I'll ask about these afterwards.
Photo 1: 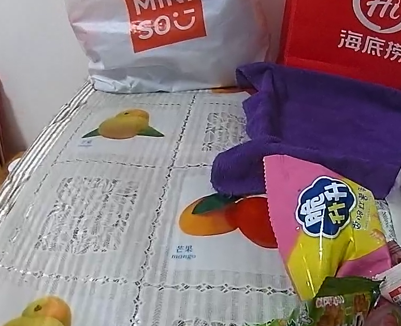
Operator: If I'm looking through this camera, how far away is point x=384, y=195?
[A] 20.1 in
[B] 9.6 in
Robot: B
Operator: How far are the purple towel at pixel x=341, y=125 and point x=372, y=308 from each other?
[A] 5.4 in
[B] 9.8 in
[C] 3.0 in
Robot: B
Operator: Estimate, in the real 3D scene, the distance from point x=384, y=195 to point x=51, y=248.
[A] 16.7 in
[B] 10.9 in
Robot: B
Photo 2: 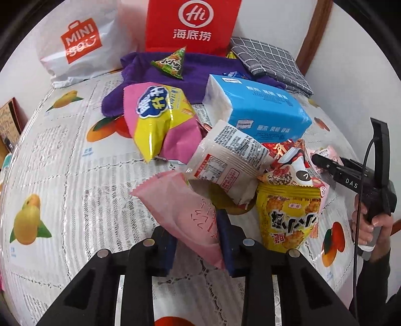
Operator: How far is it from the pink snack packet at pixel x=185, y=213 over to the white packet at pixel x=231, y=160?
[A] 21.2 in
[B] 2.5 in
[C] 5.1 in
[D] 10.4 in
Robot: B
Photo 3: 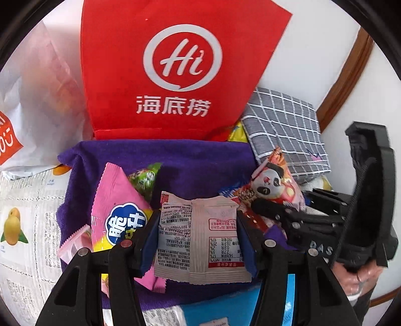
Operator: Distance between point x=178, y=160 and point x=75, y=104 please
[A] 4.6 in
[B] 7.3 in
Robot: B
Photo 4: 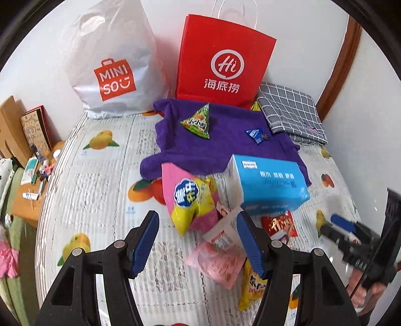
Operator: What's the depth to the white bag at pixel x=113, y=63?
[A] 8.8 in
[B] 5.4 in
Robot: A
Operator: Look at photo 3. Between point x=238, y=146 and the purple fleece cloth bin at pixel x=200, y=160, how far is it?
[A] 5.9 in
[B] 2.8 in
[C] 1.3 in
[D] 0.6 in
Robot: B
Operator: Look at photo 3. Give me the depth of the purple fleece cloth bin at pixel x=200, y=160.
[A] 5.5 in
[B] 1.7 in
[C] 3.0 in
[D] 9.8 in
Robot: D
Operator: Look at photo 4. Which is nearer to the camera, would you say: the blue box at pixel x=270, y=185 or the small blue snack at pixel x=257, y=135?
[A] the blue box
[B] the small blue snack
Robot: A
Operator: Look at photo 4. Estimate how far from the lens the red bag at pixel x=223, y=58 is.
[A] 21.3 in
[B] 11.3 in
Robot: B
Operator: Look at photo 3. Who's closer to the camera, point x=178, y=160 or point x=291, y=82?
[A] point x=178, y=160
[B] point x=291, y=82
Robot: A
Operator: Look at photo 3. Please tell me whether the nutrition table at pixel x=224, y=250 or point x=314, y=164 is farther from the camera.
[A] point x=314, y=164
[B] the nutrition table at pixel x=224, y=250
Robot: A
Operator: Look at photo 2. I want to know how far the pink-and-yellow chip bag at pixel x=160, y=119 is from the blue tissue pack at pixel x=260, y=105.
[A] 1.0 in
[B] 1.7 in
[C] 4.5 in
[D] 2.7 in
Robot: C
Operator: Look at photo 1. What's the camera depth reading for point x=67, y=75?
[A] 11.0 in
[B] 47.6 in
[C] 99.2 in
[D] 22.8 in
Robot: D
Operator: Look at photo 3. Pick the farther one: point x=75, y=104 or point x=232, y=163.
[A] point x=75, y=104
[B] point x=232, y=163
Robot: B
